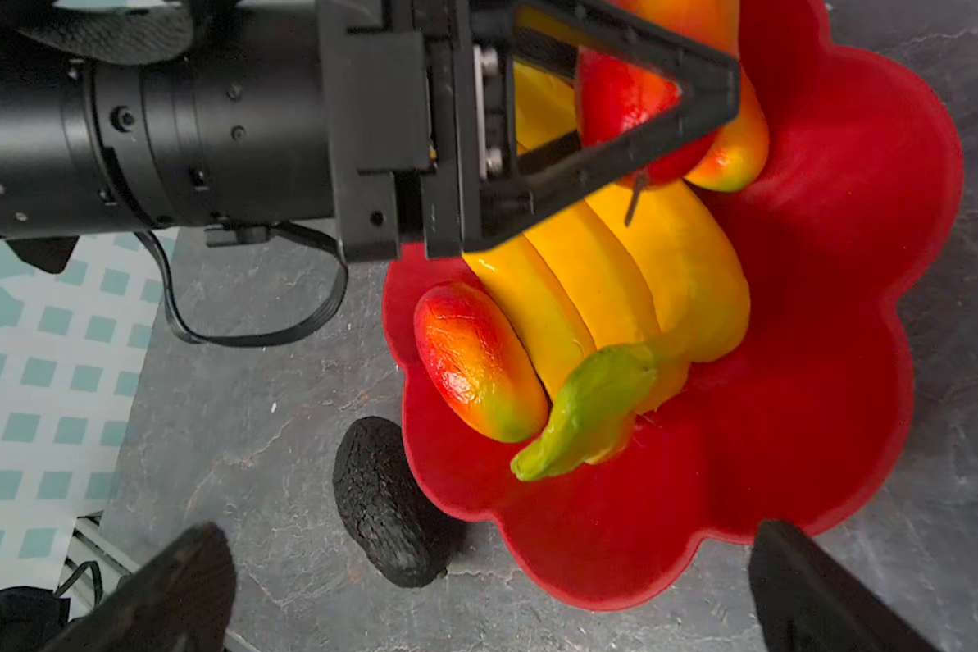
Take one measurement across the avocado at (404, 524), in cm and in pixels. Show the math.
Real size ≈ 8.5 cm
Edges: (344, 436), (439, 575)
Size in pixels = √((439 − 344)² + (575 − 436)²) = 168 px
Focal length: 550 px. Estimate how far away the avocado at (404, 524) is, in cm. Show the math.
Distance from the camera = focal length × real size / size in pixels = 550 × 8.5 / 168 = 27.8 cm
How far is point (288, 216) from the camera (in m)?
0.150
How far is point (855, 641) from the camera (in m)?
0.070
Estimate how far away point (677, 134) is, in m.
0.142
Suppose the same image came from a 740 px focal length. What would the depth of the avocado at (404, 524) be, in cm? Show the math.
Distance from the camera = focal length × real size / size in pixels = 740 × 8.5 / 168 = 37.4 cm
